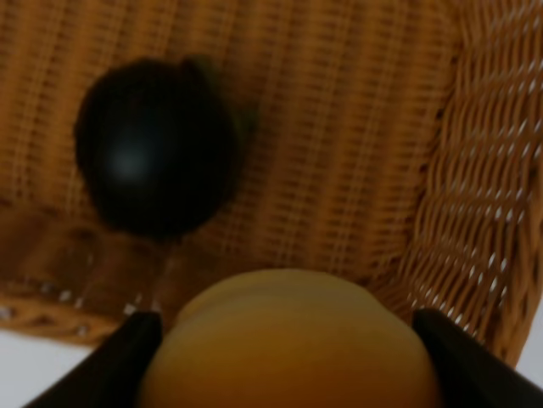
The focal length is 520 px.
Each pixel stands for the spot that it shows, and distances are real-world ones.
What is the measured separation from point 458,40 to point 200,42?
12.0cm

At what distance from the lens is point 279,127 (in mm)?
239

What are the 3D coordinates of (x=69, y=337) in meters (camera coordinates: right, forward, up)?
(-0.069, 0.177, -0.045)

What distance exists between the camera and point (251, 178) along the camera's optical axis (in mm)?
240

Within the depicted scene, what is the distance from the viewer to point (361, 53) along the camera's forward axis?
0.240 metres

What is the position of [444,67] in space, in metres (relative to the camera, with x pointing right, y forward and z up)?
(0.080, 0.245, 0.064)

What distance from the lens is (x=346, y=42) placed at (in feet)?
0.784

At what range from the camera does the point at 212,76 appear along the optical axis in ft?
0.761

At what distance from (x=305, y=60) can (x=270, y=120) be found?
0.031 m

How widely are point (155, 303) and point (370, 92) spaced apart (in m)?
0.136

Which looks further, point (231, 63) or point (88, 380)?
point (231, 63)

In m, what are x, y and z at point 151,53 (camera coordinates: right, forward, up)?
(-0.054, 0.232, 0.067)

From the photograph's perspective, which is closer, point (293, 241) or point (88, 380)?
point (88, 380)

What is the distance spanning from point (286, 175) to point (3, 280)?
0.405 feet

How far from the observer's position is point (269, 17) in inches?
9.22

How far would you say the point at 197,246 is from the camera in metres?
0.234

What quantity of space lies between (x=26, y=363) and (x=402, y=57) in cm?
23.0

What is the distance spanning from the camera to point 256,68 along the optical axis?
23.6cm

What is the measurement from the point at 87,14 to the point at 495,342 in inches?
8.43

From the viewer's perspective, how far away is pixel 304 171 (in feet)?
0.796

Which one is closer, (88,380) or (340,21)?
(88,380)
